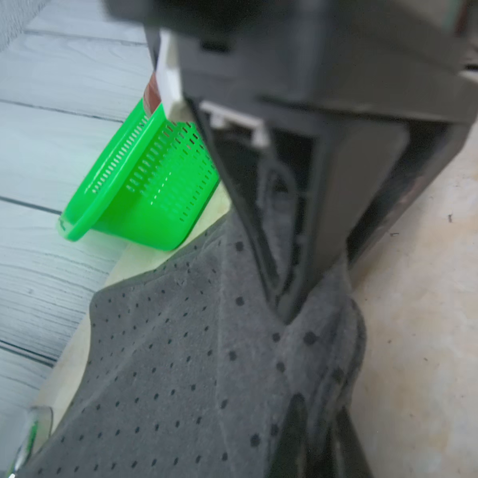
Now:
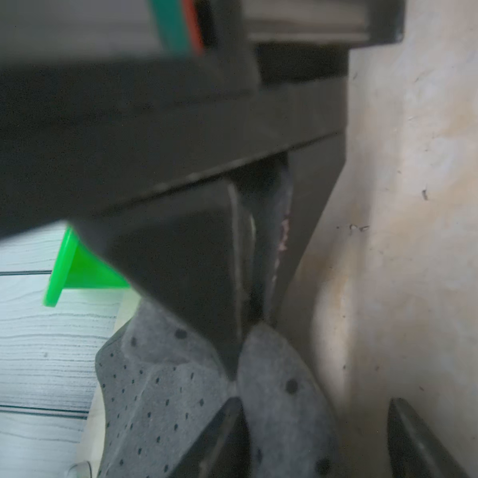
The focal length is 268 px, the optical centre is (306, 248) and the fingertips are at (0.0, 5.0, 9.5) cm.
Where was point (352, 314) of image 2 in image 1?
[373, 298]
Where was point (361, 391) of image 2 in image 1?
[372, 358]
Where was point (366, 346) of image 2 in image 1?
[382, 324]
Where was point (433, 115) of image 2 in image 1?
[465, 161]
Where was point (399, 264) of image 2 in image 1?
[420, 265]
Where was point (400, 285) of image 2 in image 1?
[419, 281]
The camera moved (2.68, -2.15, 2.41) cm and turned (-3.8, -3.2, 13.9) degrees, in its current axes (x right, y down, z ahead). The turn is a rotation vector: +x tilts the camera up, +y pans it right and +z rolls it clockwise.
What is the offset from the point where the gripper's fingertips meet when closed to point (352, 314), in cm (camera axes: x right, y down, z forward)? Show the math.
Same point in image 1: (373, 298)
Lens distortion: small
Without the rotation = (373, 298) rotated by (3.8, 3.2, -13.9) degrees = (396, 261)
Shift in y = 261 − 314 = -53 px
Pixels from centre = 261 − 248 = 13 px
Depth = (focal length × move down − pixels from centre × move ahead) / shift = (268 × (-2.15) − 13 × 2.41) / (-53) = (-576.2 − 31.33) / (-53) = -607.53 / (-53) = 11.5 cm
Right of the camera = (x − centre x) × depth / focal length = (352 − 306) × 11.5 / 268 = 2.0 cm
Down from the camera = (y − centre y) × depth / focal length = (314 − 248) × 11.5 / 268 = 2.8 cm
From the fingertips = (right, down, depth) − fingertips = (2.0, 2.8, 11.5) − (0.0, 5.0, 9.5) = (2.0, -2.2, 2.0) cm
Between the fingers? no
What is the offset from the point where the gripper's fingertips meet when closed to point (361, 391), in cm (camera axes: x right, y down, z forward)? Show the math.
Same point in image 1: (372, 358)
Lens distortion: small
Without the rotation = (372, 358) rotated by (3.8, 3.2, -13.9) degrees = (409, 319)
Shift in y = 319 − 391 = -72 px
Pixels from centre = 319 − 248 = 71 px
Depth = (focal length × move down − pixels from centre × move ahead) / shift = (268 × (-2.15) − 71 × 2.41) / (-72) = (-576.2 − 171.11) / (-72) = -747.31 / (-72) = 10.4 cm
Right of the camera ≈ 2.1 cm
Down from the camera ≈ 5.2 cm
From the fingertips = (right, down, depth) − fingertips = (2.1, 5.2, 10.4) − (0.0, 5.0, 9.5) = (2.1, 0.2, 0.9) cm
Between the fingers? maybe
